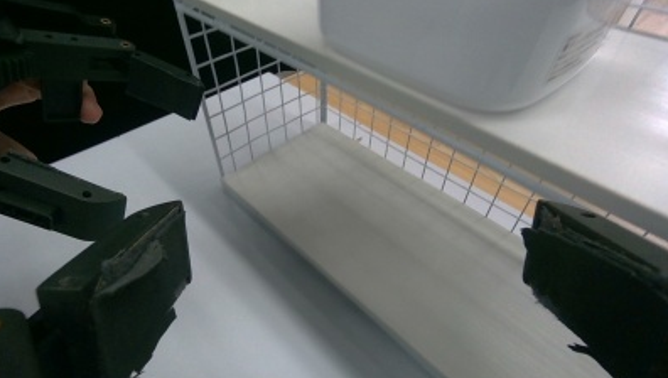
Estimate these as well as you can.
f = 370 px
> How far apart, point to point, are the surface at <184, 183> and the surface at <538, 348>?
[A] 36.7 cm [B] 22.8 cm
A
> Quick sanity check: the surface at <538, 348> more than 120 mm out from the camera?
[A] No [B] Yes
B
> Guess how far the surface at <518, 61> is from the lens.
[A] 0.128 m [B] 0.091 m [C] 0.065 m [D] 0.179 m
A
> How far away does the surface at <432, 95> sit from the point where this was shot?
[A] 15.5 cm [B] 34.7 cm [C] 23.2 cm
A
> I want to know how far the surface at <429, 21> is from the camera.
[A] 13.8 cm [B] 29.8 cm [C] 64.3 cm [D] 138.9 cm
A
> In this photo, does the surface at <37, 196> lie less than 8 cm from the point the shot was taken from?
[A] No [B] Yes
A
